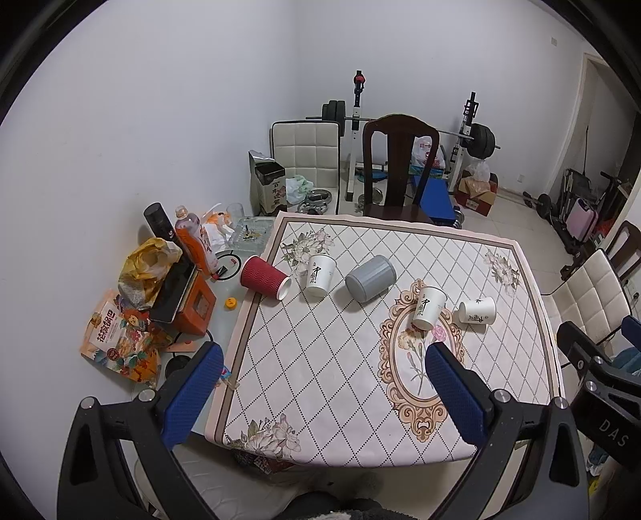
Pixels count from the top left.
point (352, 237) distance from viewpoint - 29 inches
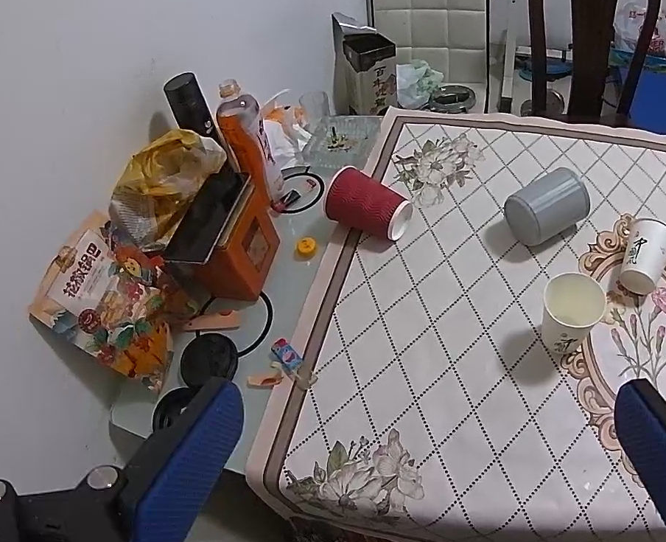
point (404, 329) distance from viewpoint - 22 inches
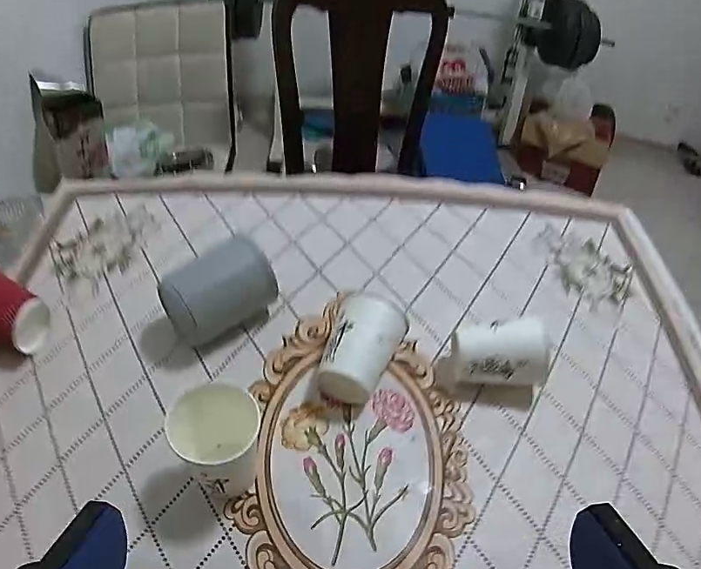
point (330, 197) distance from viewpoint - 29 inches
